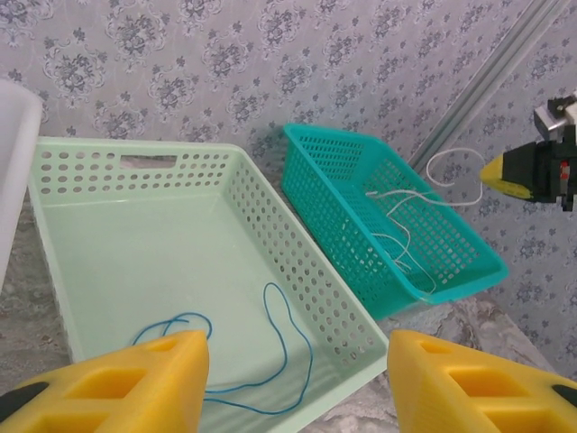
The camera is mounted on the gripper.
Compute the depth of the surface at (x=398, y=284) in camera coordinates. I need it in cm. Estimated at 41.3 centimeters.
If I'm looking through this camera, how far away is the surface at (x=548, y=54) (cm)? It's 66.0 centimeters away.
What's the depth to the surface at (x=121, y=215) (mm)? The depth is 417 millimeters.
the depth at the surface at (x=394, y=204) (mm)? About 679 millimeters.
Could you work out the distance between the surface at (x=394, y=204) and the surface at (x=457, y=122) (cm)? Around 27.3 centimeters.
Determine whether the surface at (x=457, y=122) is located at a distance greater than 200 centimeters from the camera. no
